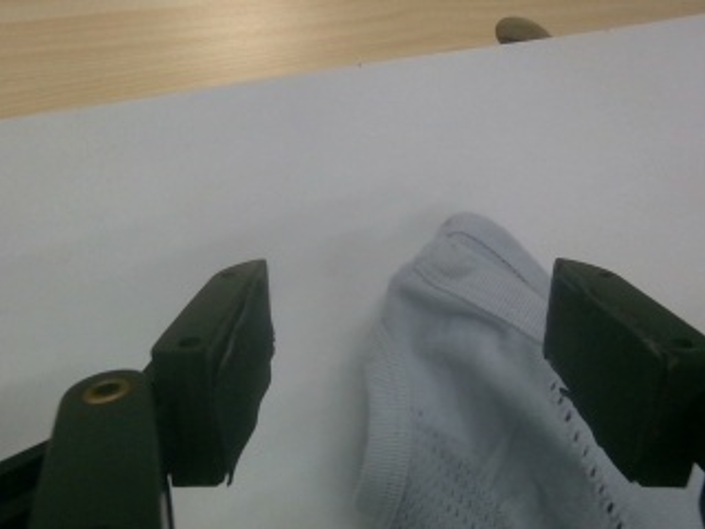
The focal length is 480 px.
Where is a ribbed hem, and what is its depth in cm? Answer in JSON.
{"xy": [386, 468], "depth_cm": 16.8}
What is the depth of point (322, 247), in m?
0.209
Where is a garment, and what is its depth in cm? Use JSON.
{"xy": [485, 457], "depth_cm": 17.6}
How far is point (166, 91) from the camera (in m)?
0.235
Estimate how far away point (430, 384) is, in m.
0.183
